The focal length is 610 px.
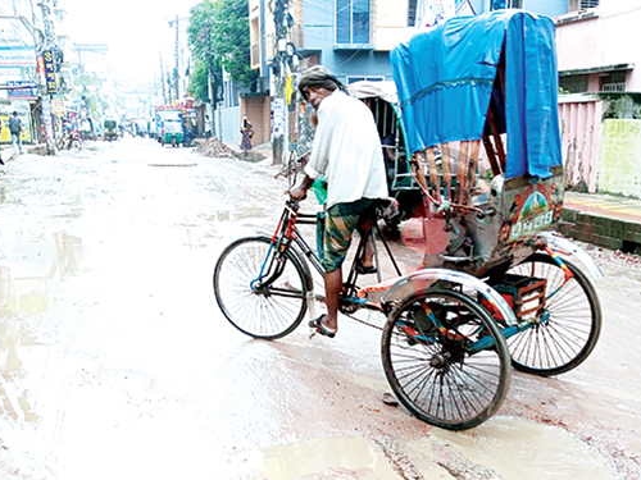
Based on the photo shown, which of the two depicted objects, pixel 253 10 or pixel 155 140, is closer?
pixel 253 10

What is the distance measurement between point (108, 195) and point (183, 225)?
4541 millimetres

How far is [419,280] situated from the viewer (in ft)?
11.4

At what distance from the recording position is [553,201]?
3.56 meters

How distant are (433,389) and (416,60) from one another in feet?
6.28

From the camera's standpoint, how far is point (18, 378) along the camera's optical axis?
12.4ft

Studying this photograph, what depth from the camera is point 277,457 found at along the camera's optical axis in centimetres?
300

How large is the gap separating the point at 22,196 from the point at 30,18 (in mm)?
32677

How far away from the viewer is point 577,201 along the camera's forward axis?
1014 cm

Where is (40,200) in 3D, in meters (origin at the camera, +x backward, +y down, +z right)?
(-12.28, -0.81, -5.68)

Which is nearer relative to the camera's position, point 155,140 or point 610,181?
point 610,181

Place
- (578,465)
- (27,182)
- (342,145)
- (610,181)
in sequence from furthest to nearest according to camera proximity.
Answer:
(27,182)
(610,181)
(342,145)
(578,465)

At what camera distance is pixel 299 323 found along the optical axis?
4.51 meters

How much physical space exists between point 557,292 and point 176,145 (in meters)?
41.7

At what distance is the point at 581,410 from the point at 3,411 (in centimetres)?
324

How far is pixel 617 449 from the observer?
10.2ft

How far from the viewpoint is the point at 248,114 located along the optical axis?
3619 cm

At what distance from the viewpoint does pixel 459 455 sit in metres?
3.07

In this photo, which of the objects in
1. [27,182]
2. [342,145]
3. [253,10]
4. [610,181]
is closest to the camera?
[342,145]

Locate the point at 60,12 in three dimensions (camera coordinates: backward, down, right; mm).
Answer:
(-63743, -24006, -27307)

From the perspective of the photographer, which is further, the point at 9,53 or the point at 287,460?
the point at 9,53

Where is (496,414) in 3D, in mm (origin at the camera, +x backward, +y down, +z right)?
(-3490, 980, 990)

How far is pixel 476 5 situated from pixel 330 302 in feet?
81.0
